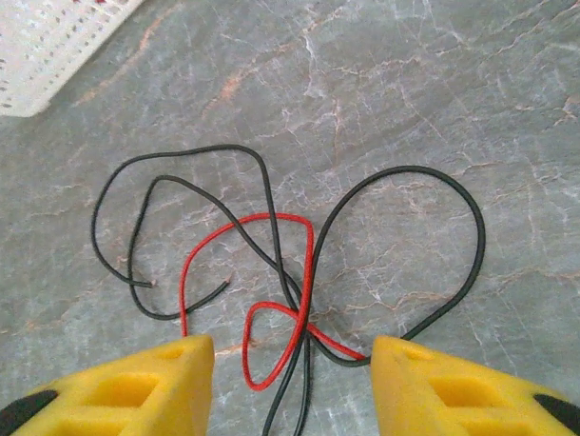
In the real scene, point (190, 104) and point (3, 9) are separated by 13.4cm, point to point.
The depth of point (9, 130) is 39.5cm.
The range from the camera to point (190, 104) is 26.9cm.
